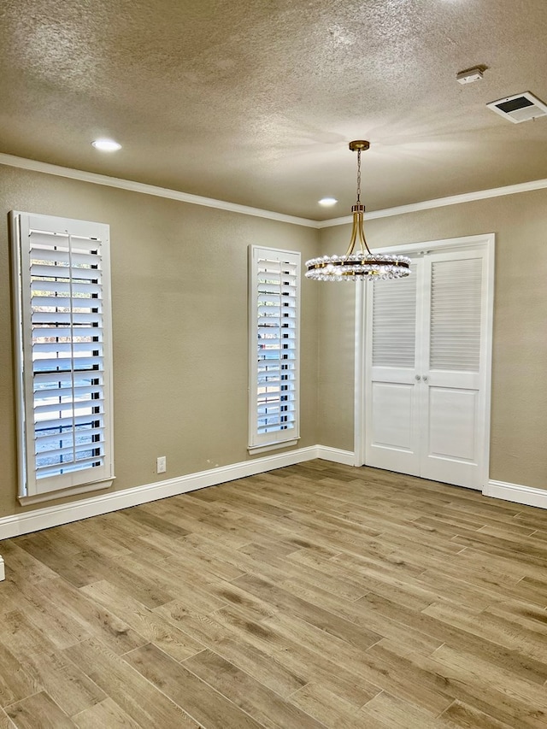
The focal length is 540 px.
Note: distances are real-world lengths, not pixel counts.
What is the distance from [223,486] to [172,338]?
1.44 meters

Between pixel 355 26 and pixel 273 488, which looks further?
pixel 273 488

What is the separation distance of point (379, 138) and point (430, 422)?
2.80 meters

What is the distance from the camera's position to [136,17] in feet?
6.57

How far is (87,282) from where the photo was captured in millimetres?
3996

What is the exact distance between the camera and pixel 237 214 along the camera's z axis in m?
5.08

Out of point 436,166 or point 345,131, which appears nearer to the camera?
point 345,131

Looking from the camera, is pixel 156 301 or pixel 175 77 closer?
pixel 175 77

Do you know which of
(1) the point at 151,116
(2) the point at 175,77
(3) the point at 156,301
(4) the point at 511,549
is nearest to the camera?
(2) the point at 175,77

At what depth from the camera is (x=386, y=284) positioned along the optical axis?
5.41 m

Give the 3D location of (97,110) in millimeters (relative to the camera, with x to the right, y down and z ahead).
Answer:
(-921, -1331, 2842)

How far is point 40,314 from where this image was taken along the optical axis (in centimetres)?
373

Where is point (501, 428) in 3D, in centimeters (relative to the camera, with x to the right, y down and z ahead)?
(193, 54, 459)

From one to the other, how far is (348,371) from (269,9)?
408 centimetres

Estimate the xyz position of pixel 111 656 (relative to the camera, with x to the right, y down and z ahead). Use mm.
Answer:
(-710, 1282, 2377)

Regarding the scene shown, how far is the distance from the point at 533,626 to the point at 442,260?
324cm

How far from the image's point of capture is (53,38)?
2.14 metres

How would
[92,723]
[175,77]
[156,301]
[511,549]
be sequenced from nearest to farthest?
[92,723] < [175,77] < [511,549] < [156,301]

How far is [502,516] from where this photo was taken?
13.7 feet

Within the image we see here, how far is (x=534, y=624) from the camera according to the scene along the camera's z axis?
2656mm

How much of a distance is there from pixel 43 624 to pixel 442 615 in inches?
77.9

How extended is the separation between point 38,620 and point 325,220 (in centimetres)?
454

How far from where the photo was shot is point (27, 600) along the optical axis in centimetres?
287
